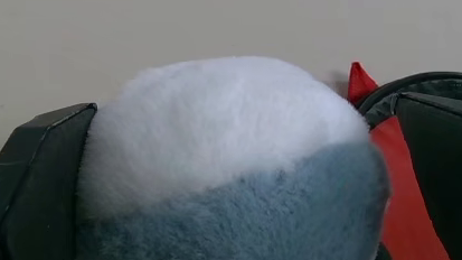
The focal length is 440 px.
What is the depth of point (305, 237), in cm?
7.6
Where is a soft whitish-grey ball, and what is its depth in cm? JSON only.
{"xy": [226, 164], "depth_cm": 7.7}
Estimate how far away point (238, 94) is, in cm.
8.5
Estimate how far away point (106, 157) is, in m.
0.084
